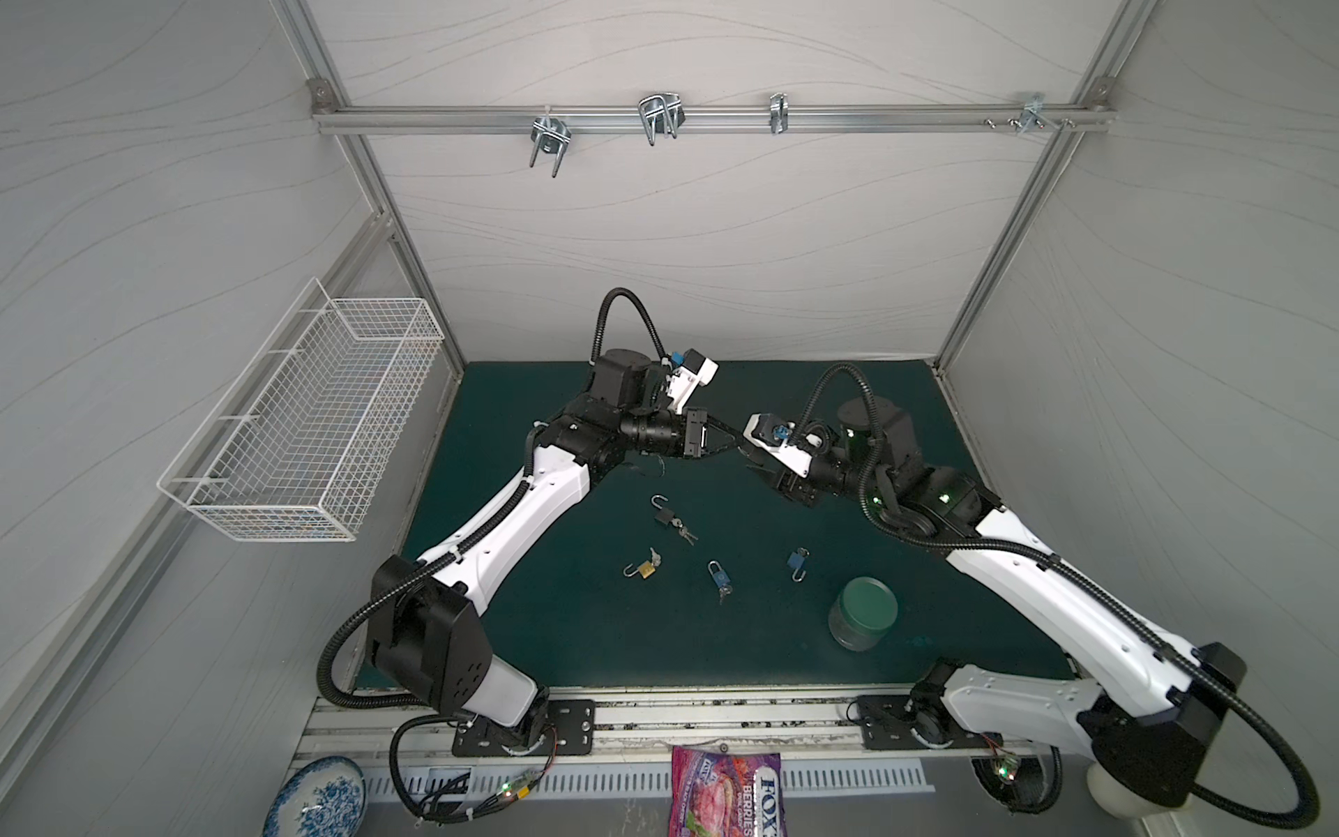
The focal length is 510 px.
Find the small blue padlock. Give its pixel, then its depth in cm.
(796, 559), 92.3 cm
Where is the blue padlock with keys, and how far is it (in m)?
(722, 580), 0.894 m
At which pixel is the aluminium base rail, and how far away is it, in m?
(627, 720), 0.764 m
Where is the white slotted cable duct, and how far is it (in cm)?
(876, 776), 71.8 cm
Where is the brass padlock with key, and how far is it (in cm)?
(648, 568), 90.6 cm
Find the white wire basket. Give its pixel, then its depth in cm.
(303, 438), 69.9 cm
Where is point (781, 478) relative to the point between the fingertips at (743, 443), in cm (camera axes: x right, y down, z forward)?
3.9, 3.9, -7.7
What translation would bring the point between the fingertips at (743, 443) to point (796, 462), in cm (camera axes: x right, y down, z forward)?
5.4, 1.7, -9.4
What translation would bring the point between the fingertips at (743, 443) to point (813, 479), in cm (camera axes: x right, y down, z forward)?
7.4, 3.8, -9.5
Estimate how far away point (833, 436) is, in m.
0.651
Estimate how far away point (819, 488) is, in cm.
61.9
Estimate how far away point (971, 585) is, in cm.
49.8
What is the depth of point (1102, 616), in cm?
42.7
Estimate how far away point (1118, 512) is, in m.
0.784
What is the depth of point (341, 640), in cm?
39.7
